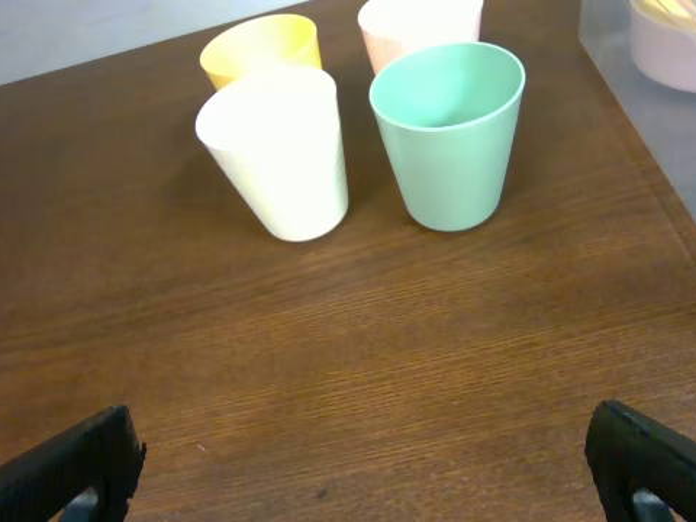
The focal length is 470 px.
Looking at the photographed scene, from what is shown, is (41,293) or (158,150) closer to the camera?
(41,293)

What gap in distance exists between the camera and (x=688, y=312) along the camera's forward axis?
21.7 centimetres

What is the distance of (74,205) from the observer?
38.6 cm

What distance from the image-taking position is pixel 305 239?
0.986 feet

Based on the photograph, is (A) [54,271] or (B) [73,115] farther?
(B) [73,115]

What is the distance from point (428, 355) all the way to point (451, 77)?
0.155m

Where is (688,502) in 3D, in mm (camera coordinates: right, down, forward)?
(49, 35, 65)

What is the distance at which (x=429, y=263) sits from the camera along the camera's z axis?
270 mm

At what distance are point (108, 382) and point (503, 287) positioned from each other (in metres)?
0.225

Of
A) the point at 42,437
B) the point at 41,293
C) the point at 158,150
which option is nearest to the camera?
the point at 42,437

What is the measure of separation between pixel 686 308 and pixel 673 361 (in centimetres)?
3.1

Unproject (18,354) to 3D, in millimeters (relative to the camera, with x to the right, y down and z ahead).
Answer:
(-203, 58, 297)

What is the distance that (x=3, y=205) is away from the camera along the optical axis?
409 mm

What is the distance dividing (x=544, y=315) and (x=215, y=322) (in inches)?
7.17

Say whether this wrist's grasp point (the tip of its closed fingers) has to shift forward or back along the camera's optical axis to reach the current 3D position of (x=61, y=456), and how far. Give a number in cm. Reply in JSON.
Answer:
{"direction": "back", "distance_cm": 2.1}

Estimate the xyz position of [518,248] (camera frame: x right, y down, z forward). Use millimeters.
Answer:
(97, -7, 263)

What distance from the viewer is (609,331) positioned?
0.220 meters

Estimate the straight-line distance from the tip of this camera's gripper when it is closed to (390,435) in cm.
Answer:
12.8

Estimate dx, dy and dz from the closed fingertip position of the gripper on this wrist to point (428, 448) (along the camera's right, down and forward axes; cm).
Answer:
(3.2, 4.9, 11.1)

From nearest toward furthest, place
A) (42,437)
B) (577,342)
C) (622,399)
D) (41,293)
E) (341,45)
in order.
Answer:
(622,399)
(577,342)
(42,437)
(41,293)
(341,45)

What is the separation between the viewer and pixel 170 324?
0.285 metres

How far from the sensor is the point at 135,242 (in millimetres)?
339

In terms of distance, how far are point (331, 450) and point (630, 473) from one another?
155 mm

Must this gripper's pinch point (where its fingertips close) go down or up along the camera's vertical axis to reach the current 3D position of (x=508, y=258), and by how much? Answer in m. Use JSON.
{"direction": "up", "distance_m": 0.035}

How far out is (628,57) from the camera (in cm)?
28.7

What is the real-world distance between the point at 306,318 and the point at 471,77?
6.41 inches

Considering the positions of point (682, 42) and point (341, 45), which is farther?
point (341, 45)
